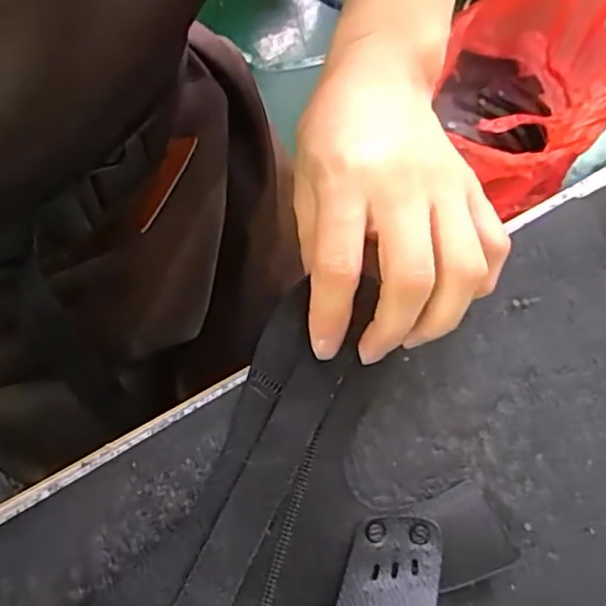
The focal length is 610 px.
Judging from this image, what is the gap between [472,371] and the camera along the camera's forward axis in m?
0.275

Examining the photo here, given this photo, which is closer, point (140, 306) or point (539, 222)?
point (539, 222)

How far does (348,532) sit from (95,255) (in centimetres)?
18.4

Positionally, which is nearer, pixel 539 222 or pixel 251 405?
pixel 251 405

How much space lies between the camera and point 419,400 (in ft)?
0.886

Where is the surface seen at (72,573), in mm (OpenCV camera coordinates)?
(-95, 111, 228)

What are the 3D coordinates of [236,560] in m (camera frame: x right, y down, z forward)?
(-0.027, 0.104, 0.232)

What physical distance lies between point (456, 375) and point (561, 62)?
40.38 inches

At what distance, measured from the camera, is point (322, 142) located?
0.244m

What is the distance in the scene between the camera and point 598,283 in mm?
293

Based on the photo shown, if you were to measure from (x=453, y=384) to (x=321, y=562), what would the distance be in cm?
9.5

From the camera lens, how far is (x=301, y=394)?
9.98 inches

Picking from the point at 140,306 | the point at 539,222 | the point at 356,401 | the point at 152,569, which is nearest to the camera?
the point at 152,569

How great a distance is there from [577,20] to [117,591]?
3.719 ft

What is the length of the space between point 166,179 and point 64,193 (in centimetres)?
6.5

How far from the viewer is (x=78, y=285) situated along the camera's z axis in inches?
11.95

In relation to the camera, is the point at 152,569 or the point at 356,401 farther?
the point at 356,401

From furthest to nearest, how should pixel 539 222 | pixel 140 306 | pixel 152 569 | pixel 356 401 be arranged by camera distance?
pixel 140 306, pixel 539 222, pixel 356 401, pixel 152 569

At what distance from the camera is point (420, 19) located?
0.906ft

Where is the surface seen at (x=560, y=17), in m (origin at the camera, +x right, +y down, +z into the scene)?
(0.400, -0.448, 1.106)

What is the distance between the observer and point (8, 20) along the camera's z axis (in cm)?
18.2

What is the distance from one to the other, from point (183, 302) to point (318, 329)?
5.98 inches

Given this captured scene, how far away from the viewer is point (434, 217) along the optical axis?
0.238 m
